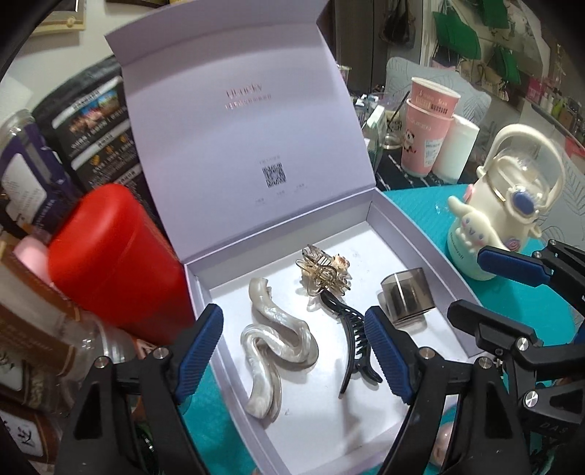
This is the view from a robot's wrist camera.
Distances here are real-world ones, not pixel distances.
From the spot at (366, 322) to the spot at (395, 117) it is 41.9cm.
From the spot at (422, 342) to the spot at (147, 311) it is 25.4cm.
From the spot at (299, 401) to the spot at (156, 127) it is 27.4cm.
The distance between the camera and the spot at (422, 342) comes out to 18.3cm.
From where the picture was taken, the spot at (395, 117) is about 35.7cm away.
The camera sees the spot at (309, 191) at a depth of 21.2cm.
The depth of the spot at (156, 127) is 15.2cm.
